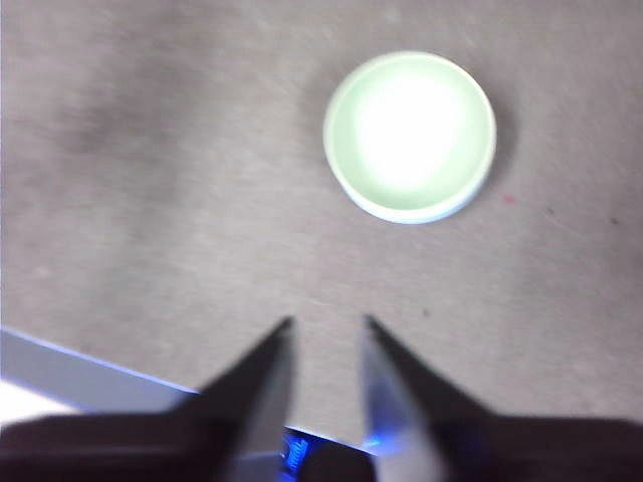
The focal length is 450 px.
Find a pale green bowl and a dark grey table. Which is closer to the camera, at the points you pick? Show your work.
Pale green bowl: pixel (409, 132), depth ≈ 45.4 cm
Dark grey table: pixel (152, 181), depth ≈ 50.4 cm
Depths: 45.4 < 50.4
Closer: pale green bowl
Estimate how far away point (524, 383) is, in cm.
38.5
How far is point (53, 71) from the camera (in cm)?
57.0
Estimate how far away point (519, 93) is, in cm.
45.3
